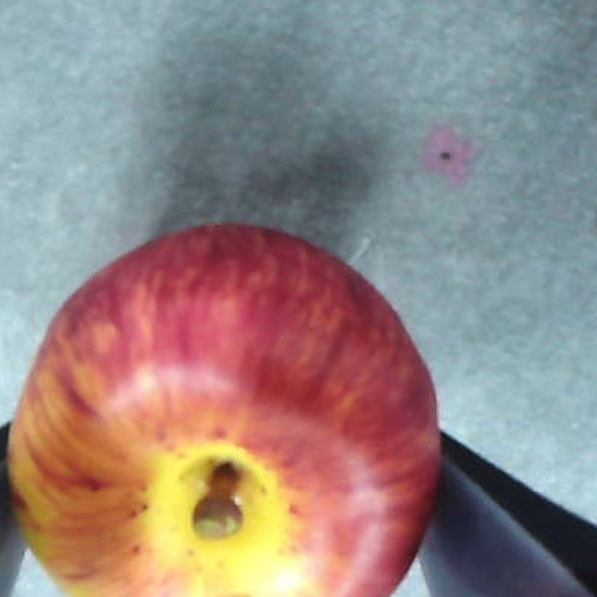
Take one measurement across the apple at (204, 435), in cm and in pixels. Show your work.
Real size ~ 6.2 cm
Edge pixels: (9, 438), (437, 433)
Size in pixels = sqrt((437 - 9)**2 + (438 - 433)**2) = 428 px
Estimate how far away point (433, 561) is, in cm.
11.3
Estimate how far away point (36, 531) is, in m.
0.097
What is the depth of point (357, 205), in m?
0.152
